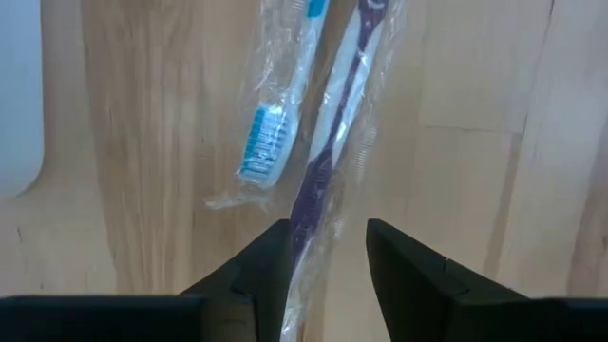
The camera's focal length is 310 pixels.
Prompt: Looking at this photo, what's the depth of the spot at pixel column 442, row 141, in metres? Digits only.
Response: 0.135

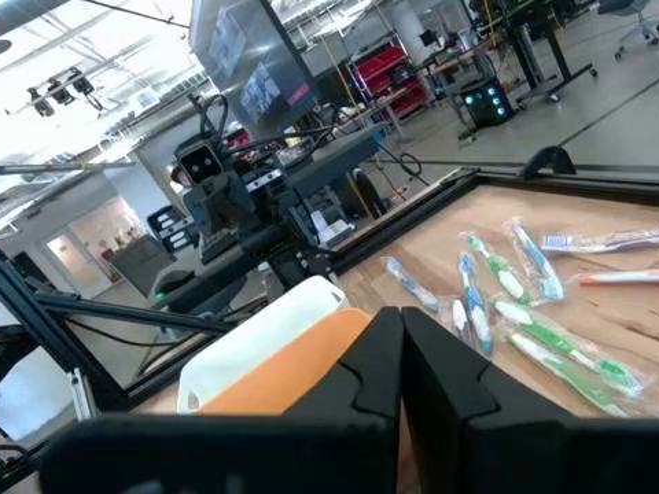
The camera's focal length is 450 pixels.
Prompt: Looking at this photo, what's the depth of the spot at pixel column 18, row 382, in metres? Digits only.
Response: 3.506

